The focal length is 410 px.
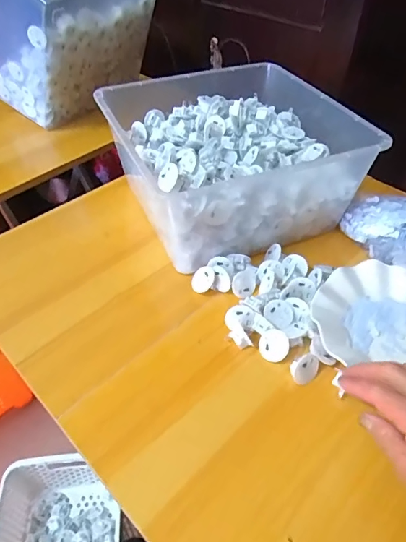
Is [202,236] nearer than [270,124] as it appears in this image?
Yes

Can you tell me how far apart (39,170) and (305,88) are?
531 mm

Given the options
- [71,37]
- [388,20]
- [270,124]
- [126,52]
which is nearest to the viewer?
[270,124]

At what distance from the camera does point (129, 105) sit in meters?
0.624

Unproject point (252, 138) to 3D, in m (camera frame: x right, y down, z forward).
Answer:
(0.072, -0.193, 0.603)

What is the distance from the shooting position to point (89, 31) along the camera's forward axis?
28.45 inches

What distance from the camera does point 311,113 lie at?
0.615 meters

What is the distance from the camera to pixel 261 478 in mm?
371

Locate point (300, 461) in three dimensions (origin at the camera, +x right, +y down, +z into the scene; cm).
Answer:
(9.0, 17.7, 38.4)

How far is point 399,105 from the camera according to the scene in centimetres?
143.6

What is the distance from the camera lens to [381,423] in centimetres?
34.4

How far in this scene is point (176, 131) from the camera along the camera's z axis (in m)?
0.603

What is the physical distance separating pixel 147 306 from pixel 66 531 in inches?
20.44

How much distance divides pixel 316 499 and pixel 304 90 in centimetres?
53.5

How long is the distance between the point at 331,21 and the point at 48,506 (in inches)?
58.37

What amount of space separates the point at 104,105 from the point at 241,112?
19.7 cm

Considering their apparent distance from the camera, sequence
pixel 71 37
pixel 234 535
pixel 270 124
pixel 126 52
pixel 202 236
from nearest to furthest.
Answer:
1. pixel 234 535
2. pixel 202 236
3. pixel 270 124
4. pixel 71 37
5. pixel 126 52

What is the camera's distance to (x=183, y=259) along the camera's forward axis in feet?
1.653

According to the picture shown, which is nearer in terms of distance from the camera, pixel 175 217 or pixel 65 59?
pixel 175 217

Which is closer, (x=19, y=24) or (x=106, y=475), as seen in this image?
(x=106, y=475)

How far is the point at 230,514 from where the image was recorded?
0.344 meters

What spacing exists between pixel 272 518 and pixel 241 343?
15.9 centimetres

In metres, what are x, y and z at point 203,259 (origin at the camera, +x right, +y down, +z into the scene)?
(0.000, -0.015, 0.517)
